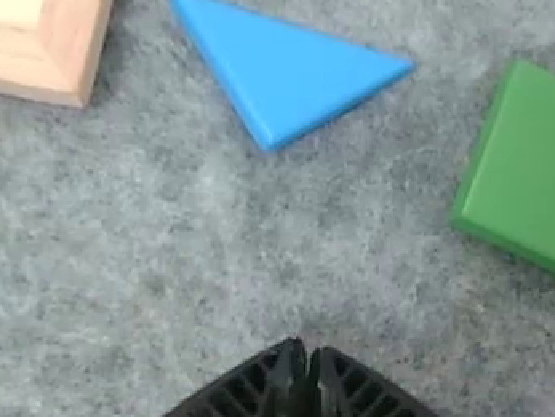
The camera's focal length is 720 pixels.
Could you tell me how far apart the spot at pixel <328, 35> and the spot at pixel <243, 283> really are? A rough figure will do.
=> Around 2 in
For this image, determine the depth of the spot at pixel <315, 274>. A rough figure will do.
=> Around 6 in
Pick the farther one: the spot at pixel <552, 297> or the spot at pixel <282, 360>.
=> The spot at pixel <552, 297>
